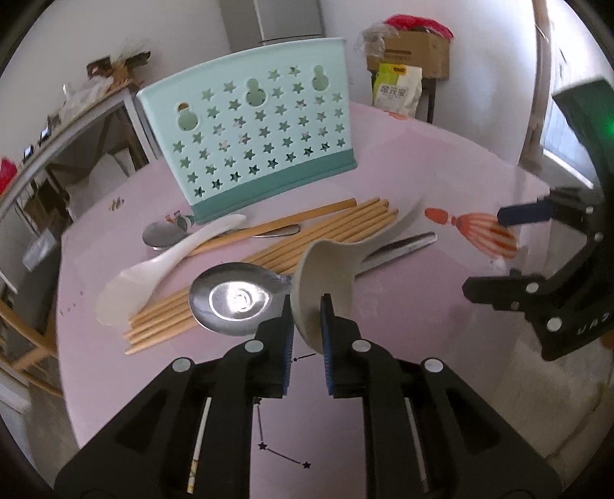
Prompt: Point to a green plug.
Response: I'd need a view that shows the green plug, and this one doesn't.

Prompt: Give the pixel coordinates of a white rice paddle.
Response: (154, 269)

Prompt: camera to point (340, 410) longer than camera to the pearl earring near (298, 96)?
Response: I can't find the pearl earring in this picture.

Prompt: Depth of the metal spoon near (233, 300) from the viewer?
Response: Maybe 12.7 cm.

